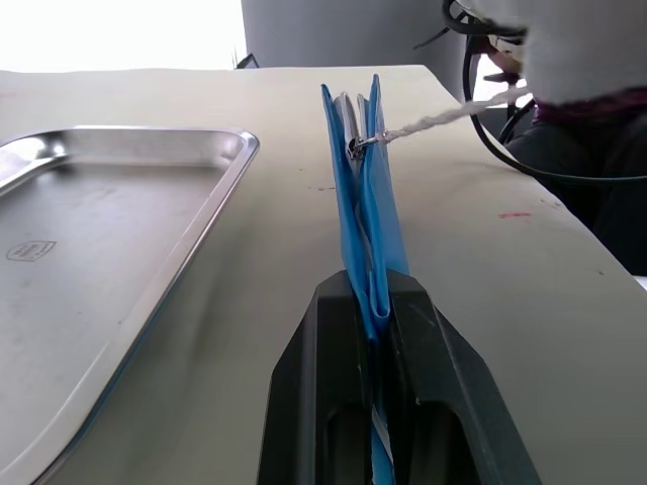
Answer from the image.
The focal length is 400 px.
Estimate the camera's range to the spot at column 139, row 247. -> I'd say 9.7 in.
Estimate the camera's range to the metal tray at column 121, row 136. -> I'd say 13.0 in.
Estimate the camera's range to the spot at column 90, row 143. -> I'd say 13.3 in.
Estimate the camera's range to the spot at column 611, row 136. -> I'd say 32.0 in.
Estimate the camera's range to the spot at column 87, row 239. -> I'd say 10.0 in.
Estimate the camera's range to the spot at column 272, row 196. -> I'd say 11.5 in.
